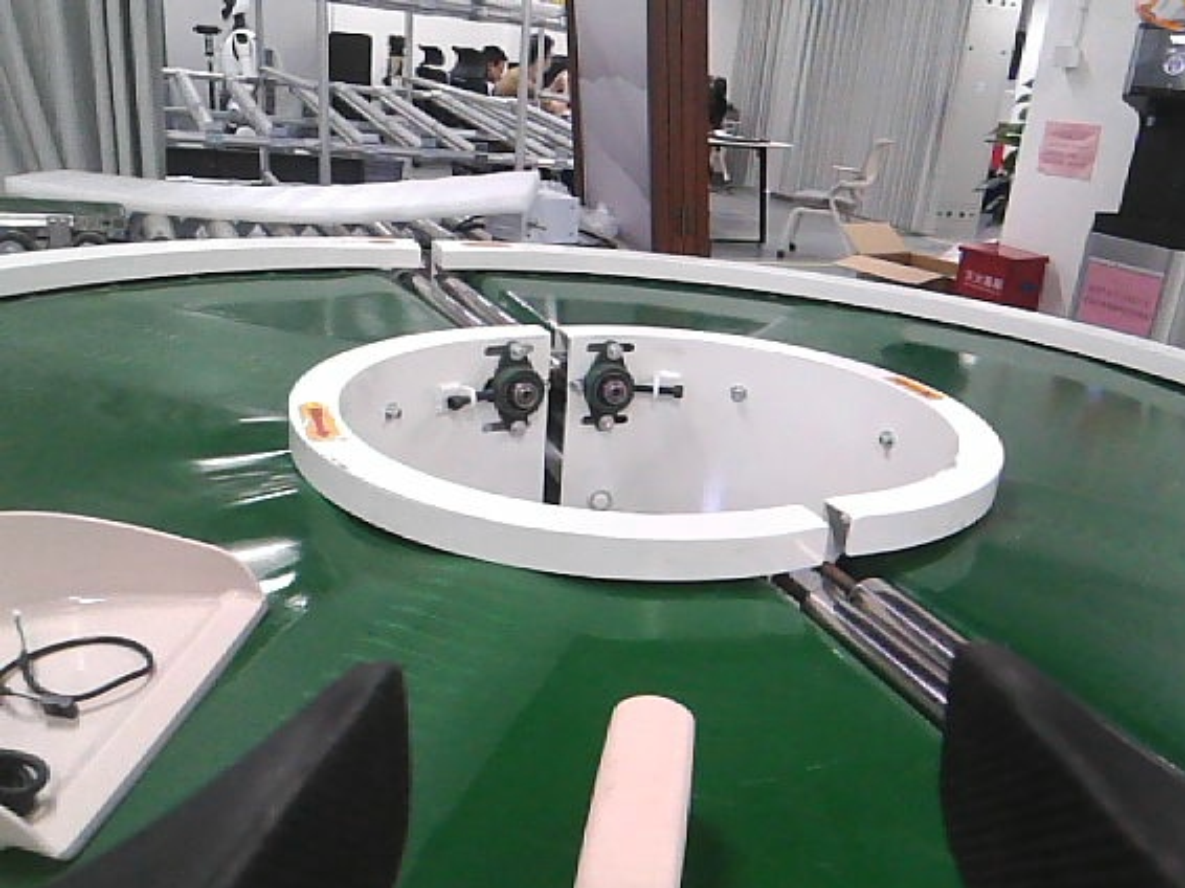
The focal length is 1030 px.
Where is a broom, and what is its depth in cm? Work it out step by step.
Location: (633, 840)
Opposite edges: (583, 845), (683, 860)
Apparent size = √((683 − 583)² + (860 − 845)²) = 101 px
Physical size ≈ 3.7 cm
Distance from the camera = focal length × physical size / apparent size = 1030 × 3.7 / 101 = 37.7 cm
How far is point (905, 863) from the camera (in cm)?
47.2
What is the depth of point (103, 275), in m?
1.332
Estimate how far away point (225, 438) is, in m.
0.867
